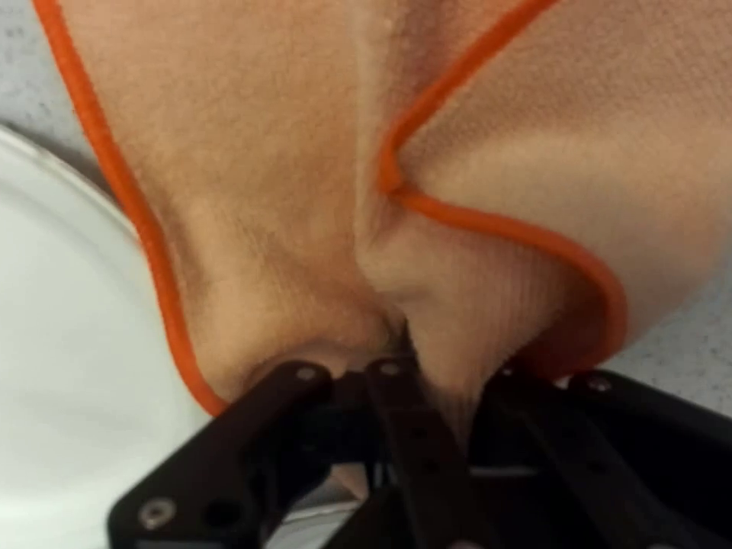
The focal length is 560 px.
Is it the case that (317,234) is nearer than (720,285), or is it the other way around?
(317,234)

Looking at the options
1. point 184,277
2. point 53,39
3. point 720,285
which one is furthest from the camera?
point 720,285

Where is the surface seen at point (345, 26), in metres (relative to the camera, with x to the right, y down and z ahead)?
(-0.005, -0.054, 0.123)

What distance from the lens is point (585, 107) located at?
0.415 feet

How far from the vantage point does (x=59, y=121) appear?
135mm

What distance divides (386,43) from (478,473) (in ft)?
0.289

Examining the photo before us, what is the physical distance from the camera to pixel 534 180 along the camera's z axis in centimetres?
12.7

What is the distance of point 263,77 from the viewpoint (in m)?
0.126

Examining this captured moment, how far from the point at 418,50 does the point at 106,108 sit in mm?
74

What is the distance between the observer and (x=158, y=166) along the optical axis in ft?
0.439

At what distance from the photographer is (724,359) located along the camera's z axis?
18.4 cm

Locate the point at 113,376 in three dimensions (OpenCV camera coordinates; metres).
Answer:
(-0.080, 0.032, 0.170)

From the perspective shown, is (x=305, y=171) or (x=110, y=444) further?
(x=110, y=444)

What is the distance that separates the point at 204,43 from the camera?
4.86 inches

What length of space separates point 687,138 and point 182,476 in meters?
0.119

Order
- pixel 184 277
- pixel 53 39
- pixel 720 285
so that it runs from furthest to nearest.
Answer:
1. pixel 720 285
2. pixel 184 277
3. pixel 53 39

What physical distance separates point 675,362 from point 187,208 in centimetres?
15.5

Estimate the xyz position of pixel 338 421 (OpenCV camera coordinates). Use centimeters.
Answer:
(-0.6, 3.1, 11.6)

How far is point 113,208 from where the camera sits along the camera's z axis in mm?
138

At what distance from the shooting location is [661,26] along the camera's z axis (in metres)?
0.119

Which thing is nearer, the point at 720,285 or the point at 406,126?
the point at 406,126

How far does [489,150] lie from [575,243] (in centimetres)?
2.8
